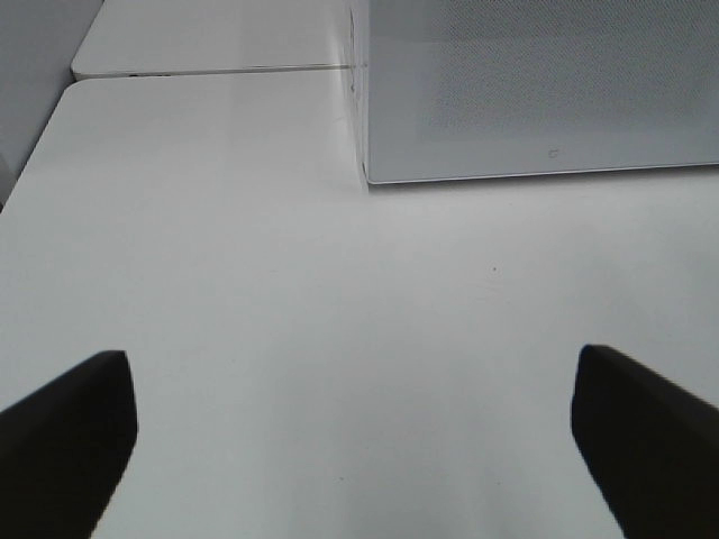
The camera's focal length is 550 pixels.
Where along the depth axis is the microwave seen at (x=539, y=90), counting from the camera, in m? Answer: 0.457 metres
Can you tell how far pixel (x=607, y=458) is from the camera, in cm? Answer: 10.9 centimetres
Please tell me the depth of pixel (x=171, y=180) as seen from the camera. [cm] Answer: 55.1 centimetres
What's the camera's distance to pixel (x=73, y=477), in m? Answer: 0.096 metres
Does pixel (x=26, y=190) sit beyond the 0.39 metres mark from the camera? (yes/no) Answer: Yes
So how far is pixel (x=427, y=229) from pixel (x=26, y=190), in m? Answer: 0.390 metres
